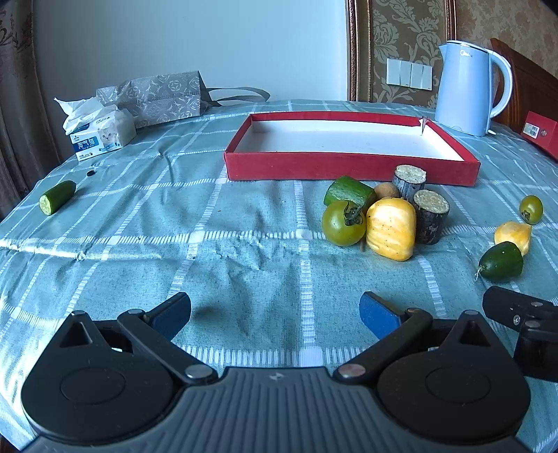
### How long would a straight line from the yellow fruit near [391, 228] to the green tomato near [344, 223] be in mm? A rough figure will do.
Roughly 35 mm

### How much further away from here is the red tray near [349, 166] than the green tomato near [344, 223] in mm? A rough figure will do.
Roughly 83 mm

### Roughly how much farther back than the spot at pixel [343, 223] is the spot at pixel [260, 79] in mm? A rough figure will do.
Roughly 548 mm

